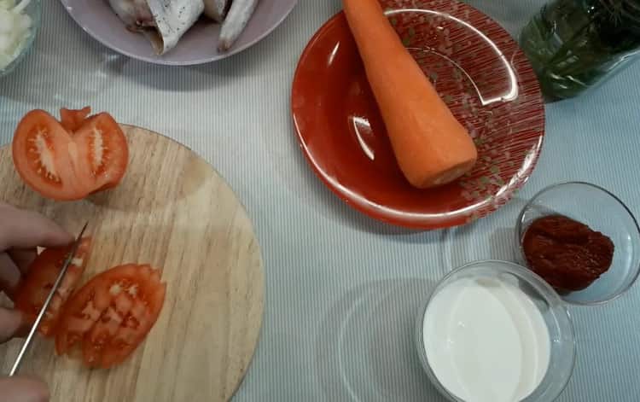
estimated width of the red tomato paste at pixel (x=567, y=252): 7 centimetres
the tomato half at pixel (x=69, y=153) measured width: 8 centimetres
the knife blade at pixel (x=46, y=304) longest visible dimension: 11 centimetres
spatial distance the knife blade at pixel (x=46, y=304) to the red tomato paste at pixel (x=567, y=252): 37 centimetres
